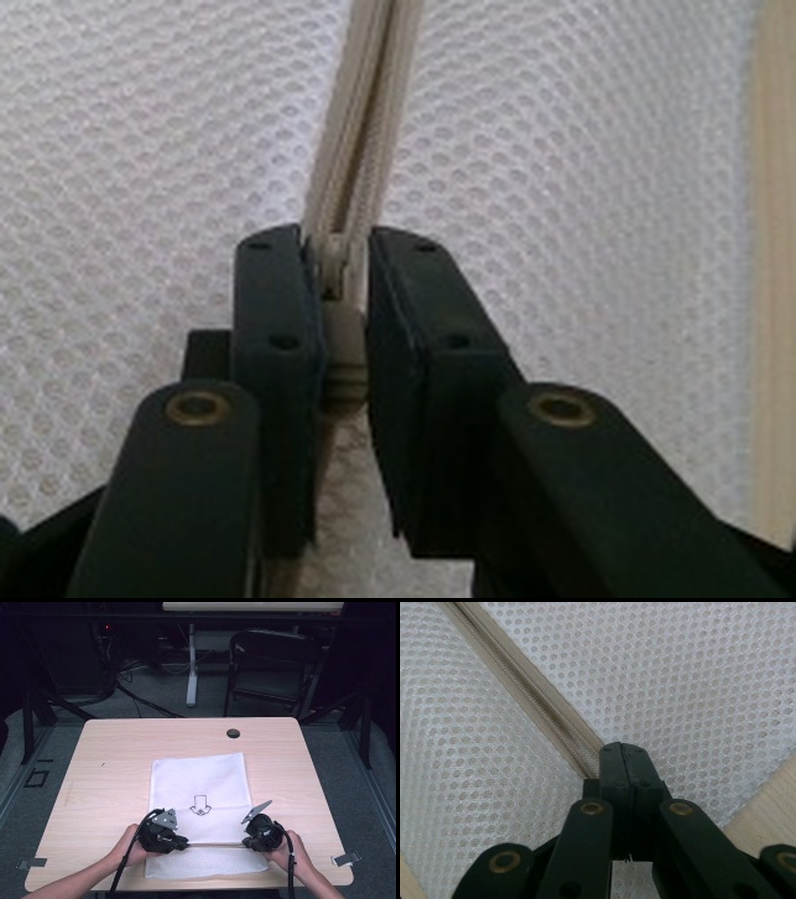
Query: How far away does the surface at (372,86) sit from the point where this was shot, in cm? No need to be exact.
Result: 15 cm.
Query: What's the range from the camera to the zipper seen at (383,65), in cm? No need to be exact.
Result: 15 cm.
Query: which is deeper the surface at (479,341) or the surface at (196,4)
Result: The surface at (196,4).
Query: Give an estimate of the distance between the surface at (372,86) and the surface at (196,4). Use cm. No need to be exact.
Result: 4 cm.
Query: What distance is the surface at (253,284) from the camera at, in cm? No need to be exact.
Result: 9 cm.
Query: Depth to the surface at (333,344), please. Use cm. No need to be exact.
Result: 11 cm.
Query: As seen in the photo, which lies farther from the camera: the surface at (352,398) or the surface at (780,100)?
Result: The surface at (780,100).
